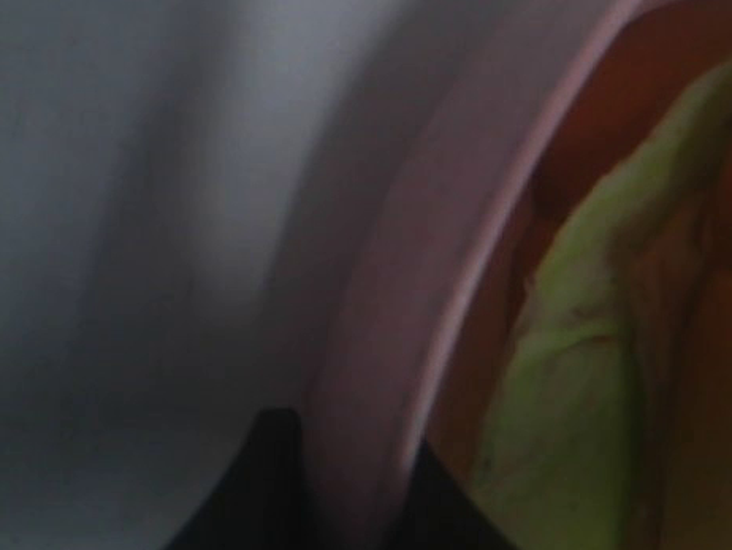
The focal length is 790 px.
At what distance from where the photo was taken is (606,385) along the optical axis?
0.400 ft

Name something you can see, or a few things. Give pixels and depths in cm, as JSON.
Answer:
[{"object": "sandwich", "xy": [612, 387], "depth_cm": 12.2}]

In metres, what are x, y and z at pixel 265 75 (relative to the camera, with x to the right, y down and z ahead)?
(-0.016, -0.031, 0.123)

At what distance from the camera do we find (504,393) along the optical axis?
0.117m

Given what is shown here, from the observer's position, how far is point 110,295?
0.115 meters

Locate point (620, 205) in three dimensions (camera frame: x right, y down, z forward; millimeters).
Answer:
(35, -10, 111)

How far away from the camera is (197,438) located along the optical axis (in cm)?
13.0

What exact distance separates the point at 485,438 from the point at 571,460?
0.016 m

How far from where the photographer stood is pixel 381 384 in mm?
84

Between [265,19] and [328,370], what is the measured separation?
0.059 meters

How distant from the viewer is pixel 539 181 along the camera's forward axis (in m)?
0.113

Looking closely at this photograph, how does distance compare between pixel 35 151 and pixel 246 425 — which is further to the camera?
pixel 246 425

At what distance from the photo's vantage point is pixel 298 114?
129 mm

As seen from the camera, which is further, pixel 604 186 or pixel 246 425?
pixel 246 425

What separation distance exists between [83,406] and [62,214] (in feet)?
0.095

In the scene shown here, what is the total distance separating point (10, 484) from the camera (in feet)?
0.365

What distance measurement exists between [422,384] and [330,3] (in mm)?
74
